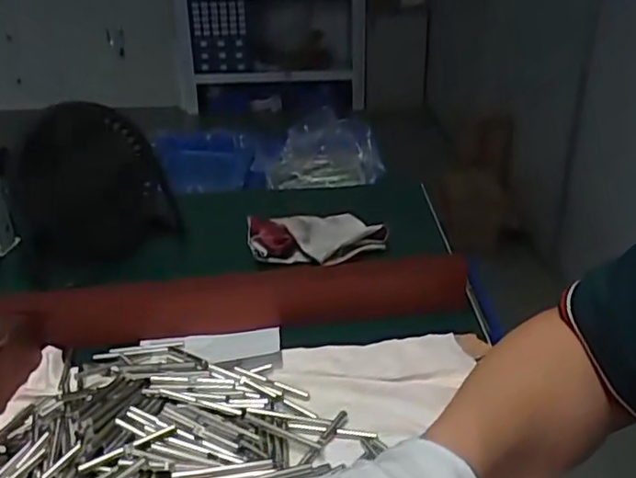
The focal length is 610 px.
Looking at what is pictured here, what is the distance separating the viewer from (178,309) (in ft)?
1.47

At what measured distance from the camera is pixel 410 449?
24.4 centimetres

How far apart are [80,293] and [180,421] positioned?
0.515 feet

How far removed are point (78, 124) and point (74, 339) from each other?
0.21m

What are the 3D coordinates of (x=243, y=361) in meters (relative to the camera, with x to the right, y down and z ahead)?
(-0.050, 0.081, 0.405)

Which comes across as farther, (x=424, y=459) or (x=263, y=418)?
(x=263, y=418)

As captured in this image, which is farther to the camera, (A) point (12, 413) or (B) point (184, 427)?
(A) point (12, 413)

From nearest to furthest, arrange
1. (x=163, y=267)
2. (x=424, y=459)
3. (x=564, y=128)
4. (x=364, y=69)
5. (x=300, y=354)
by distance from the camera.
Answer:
(x=424, y=459)
(x=300, y=354)
(x=163, y=267)
(x=564, y=128)
(x=364, y=69)

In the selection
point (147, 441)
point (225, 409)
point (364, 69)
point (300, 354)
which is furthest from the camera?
point (364, 69)

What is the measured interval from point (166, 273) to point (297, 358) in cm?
25.7

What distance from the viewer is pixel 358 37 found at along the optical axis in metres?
2.16

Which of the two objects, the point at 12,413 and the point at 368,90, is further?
the point at 368,90

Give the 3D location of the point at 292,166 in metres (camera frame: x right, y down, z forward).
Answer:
(-0.059, -0.167, 1.417)

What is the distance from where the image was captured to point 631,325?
1.003ft

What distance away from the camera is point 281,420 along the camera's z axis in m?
0.37

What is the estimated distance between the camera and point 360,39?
7.166ft

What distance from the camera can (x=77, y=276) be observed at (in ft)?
1.94

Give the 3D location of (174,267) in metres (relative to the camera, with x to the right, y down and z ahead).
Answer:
(-0.149, 0.030, 0.634)

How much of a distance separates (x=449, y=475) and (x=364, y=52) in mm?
2179

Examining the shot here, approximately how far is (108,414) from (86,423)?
0.049 feet

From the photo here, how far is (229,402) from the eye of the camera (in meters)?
0.37

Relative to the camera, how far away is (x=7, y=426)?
0.37 meters

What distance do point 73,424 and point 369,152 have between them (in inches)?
40.28
